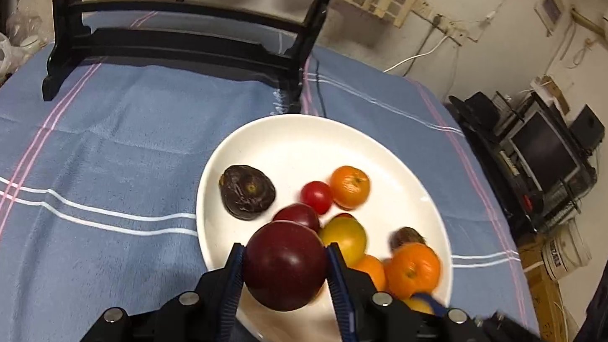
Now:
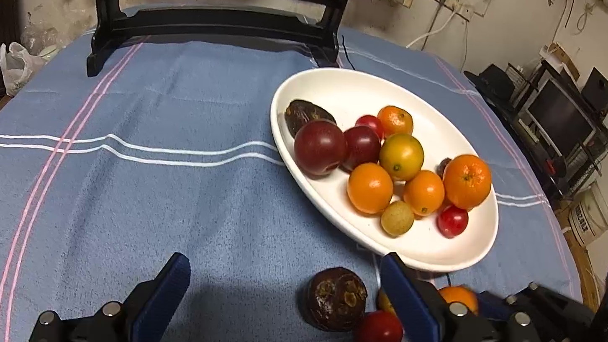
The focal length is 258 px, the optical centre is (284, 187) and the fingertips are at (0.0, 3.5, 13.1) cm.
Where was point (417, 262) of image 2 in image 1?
out of view
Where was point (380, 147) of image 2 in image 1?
[319, 231]
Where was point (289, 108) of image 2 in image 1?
[223, 177]
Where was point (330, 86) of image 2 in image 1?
[282, 136]
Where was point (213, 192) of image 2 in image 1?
[138, 268]
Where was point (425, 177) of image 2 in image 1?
[366, 265]
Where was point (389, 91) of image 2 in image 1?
[352, 140]
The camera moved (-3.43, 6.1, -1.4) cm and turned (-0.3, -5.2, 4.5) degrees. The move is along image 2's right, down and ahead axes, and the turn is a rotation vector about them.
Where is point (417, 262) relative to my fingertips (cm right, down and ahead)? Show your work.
Same point in image 1: out of view, so can't triangulate
Depth by eye ≈ 14.0 cm
Right of the camera ≈ 8.2 cm
Down from the camera ≈ 4.7 cm
Offset = (right, down, depth) − fingertips = (8.2, 4.7, 14.0) − (0.0, 3.5, 13.1) = (8.2, 1.2, 0.9) cm
Between the fingers? no
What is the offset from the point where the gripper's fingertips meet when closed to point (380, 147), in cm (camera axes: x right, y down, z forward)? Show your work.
Same point in image 1: (319, 231)
Lens distortion: small
With the camera's turn undone = (319, 231) rotated by (0.3, 5.2, -4.5) degrees = (347, 227)
Shift in y = 227 − 147 = 80 px
Pixels from centre = 227 − 187 = 40 px
Depth = (focal length × move down − pixels from centre × move ahead) ÷ shift = (258 × 6.1 − 40 × (-1.4)) ÷ 80 = (1573.8 − (-56)) ÷ 80 = 1629.8 ÷ 80 = 20.4 cm
Right of the camera ≈ 8.1 cm
Down from the camera ≈ -3.3 cm
Offset = (right, down, depth) − fingertips = (8.1, -3.3, 20.4) − (0.0, 3.5, 13.1) = (8.1, -6.8, 7.3) cm
Between the fingers? no
